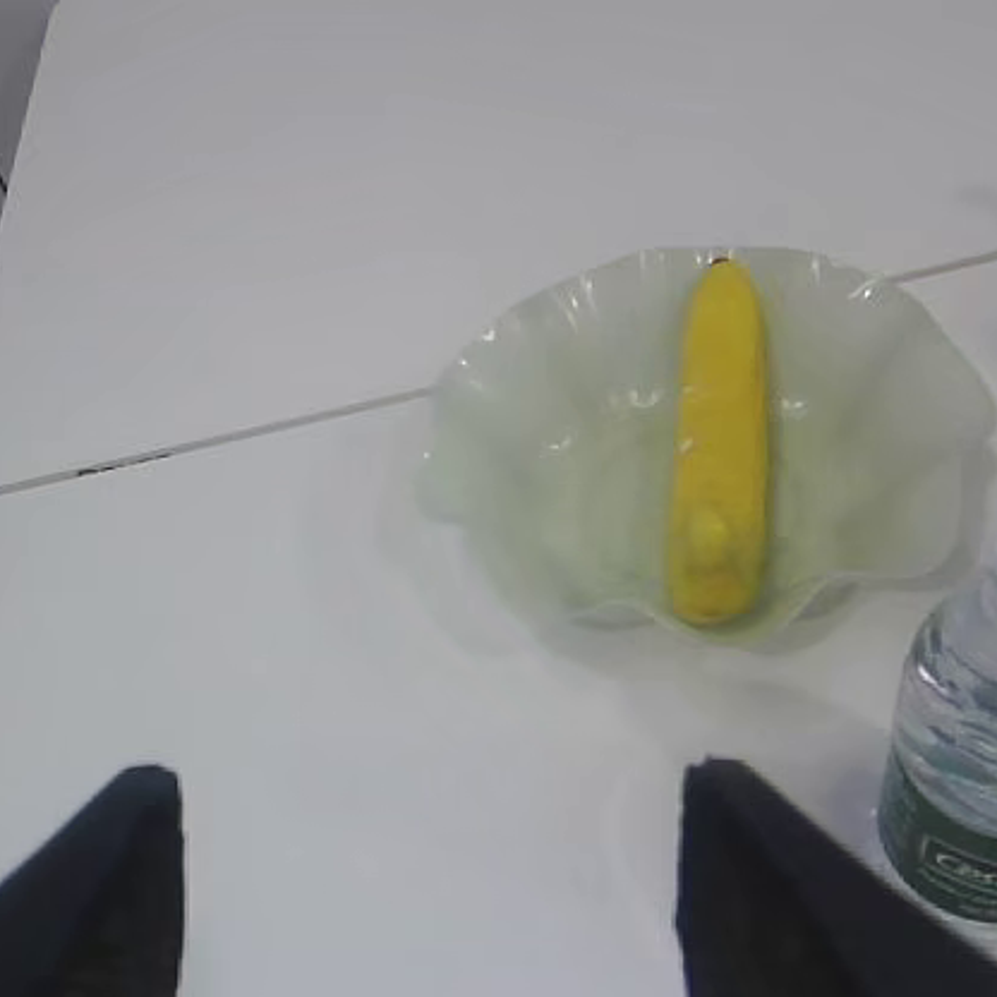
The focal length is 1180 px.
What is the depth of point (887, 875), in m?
0.36
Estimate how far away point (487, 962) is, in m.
0.40
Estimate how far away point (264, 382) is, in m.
0.63
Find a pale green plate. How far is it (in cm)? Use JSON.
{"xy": [552, 418], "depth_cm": 53.2}
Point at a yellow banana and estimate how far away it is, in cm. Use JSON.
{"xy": [717, 528], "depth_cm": 38.2}
